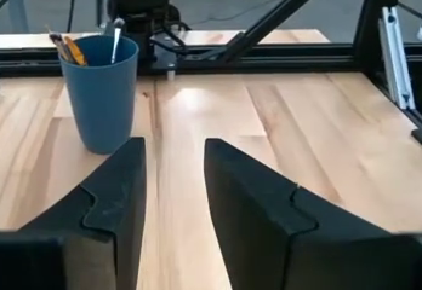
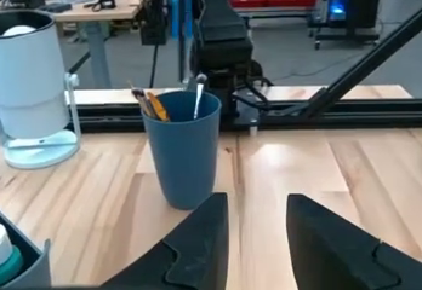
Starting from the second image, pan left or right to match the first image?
right
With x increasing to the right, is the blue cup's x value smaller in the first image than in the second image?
yes
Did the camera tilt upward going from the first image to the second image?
yes
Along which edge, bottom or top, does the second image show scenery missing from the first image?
top
